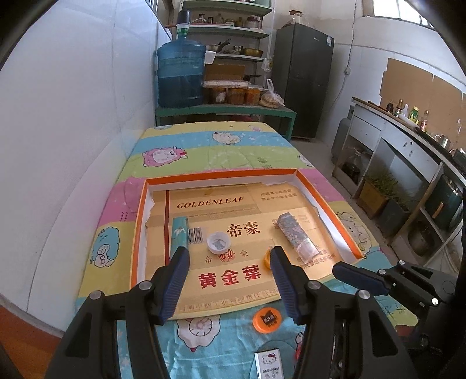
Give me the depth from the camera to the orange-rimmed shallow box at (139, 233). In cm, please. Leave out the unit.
21.9

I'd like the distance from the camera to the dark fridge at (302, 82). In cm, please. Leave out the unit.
153.1

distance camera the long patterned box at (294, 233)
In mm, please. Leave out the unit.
238

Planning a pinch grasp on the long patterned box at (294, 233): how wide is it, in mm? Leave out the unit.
26

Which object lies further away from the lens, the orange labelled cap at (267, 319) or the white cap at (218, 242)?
white cap

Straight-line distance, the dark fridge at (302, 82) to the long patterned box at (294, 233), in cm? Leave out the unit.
202.6

